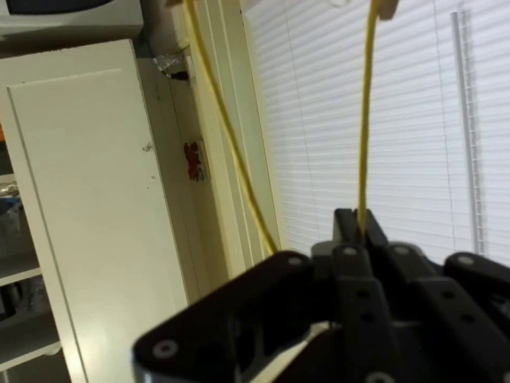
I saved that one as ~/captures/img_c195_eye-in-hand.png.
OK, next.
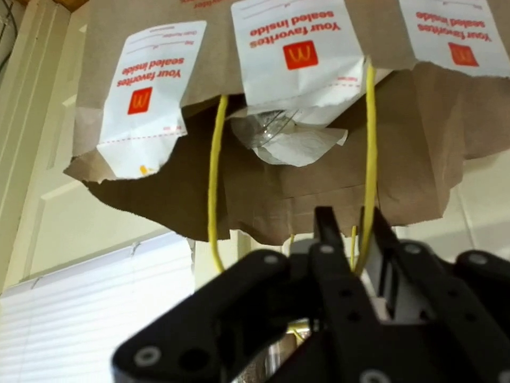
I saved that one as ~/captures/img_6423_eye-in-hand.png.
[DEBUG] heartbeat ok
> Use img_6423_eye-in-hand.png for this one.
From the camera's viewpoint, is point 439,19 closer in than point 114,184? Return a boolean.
True
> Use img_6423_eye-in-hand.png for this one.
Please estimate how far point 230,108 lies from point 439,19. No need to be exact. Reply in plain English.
~12 centimetres
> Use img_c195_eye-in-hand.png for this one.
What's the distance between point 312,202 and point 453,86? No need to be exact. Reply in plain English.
I get 47 centimetres.
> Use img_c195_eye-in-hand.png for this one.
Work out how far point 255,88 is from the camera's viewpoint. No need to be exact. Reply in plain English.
The camera is 109 centimetres from point 255,88.
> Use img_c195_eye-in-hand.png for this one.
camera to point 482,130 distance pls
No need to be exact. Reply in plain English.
Roughly 55 centimetres from the viewpoint.
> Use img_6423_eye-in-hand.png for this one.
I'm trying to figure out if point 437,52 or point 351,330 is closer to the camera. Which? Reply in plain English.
Point 351,330 is nearer.
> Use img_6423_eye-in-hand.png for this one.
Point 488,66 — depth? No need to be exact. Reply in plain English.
Maybe 19 centimetres.
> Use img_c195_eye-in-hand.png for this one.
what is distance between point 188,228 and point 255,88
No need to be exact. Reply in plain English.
About 58 centimetres apart.
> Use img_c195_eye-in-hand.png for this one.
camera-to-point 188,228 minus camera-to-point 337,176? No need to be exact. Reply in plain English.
55 centimetres behind.
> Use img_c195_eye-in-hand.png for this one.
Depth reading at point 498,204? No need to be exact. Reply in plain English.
55 centimetres.
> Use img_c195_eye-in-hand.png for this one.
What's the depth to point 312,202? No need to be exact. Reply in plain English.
Roughly 97 centimetres from the viewpoint.
